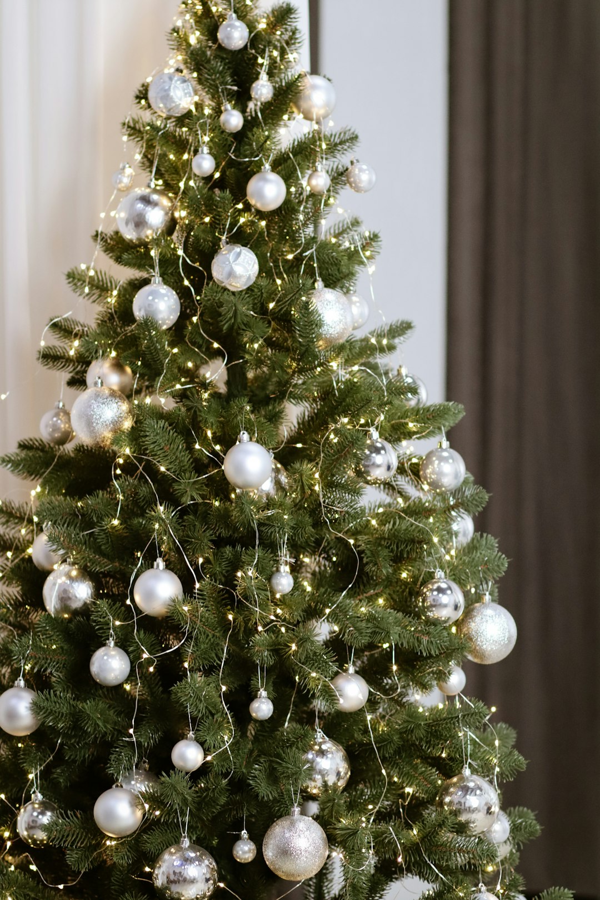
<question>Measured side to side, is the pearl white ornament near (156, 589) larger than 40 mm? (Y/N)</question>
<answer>Y</answer>
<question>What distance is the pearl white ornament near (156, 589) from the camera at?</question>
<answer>about 1476 mm</answer>
